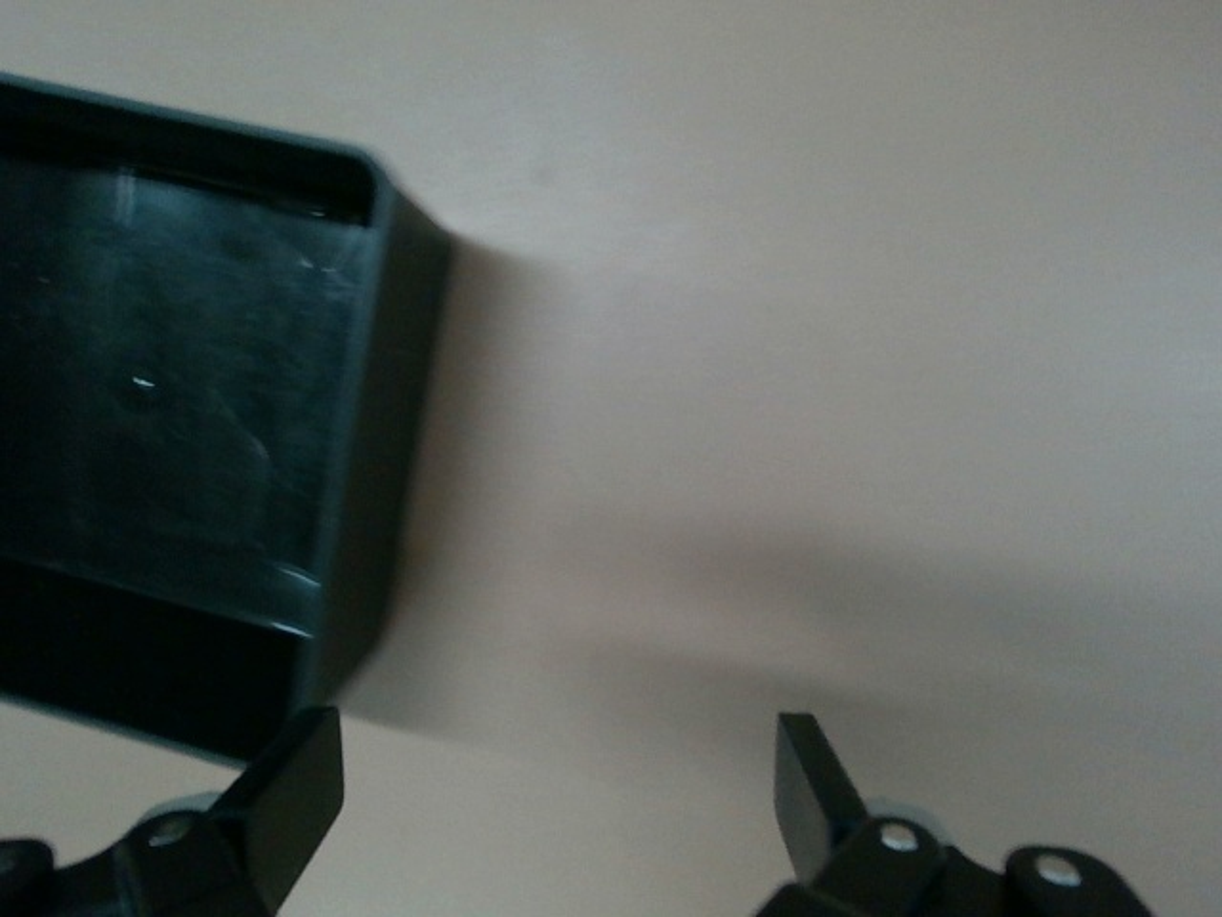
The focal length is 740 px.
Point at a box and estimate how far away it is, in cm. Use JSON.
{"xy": [222, 287], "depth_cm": 36.3}
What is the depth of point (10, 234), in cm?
37.2
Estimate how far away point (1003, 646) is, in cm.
34.7
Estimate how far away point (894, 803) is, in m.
0.359
